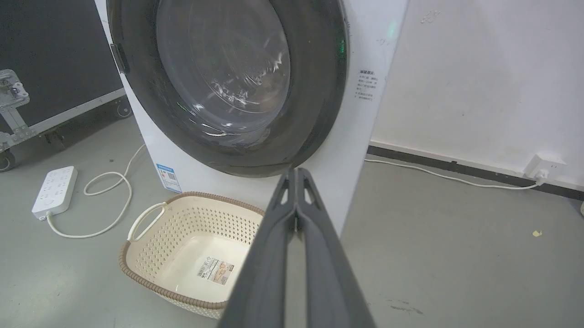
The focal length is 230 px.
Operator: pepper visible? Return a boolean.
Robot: False
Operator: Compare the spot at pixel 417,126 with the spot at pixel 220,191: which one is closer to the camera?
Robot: The spot at pixel 220,191.
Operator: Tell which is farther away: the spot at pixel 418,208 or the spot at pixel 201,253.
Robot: The spot at pixel 418,208.
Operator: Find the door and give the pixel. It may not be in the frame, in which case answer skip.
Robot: 315,90
